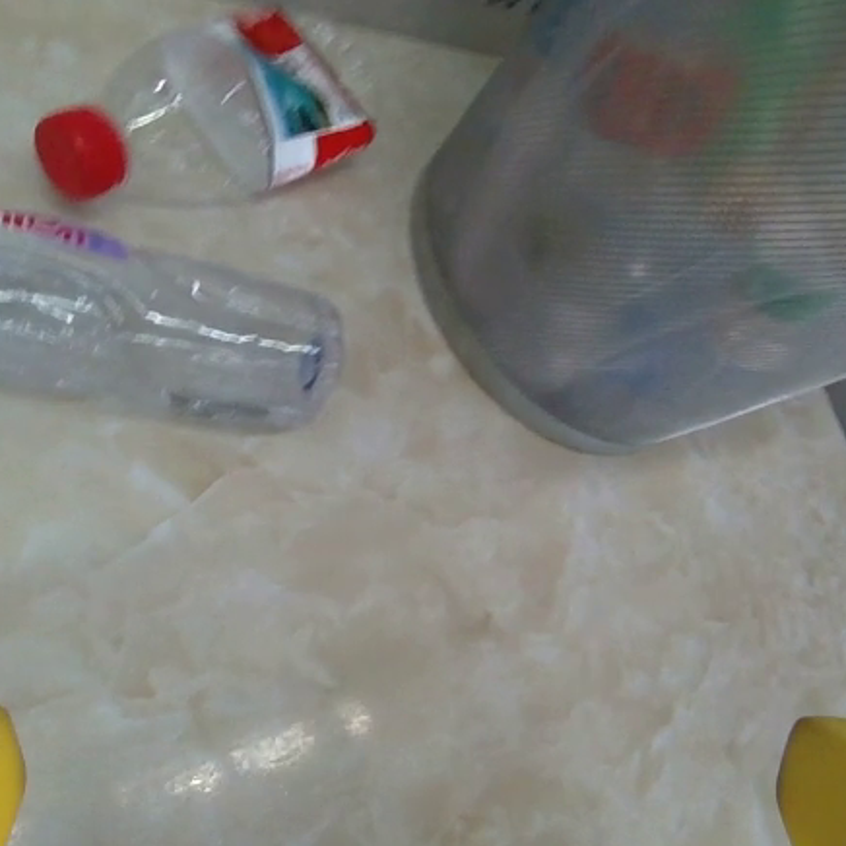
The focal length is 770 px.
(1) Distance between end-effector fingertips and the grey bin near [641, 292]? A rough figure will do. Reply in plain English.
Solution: Straight-line range from the fingertips to the grey bin near [641, 292]: 259 millimetres.
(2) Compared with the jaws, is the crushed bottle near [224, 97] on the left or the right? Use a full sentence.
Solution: To reach the crushed bottle near [224, 97], the hand has to go left.
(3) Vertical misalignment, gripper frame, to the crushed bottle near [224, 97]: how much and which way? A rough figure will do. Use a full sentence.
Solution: In the gripper frame, the vertical correction needed to align with the crushed bottle near [224, 97] is 73 millimetres up.
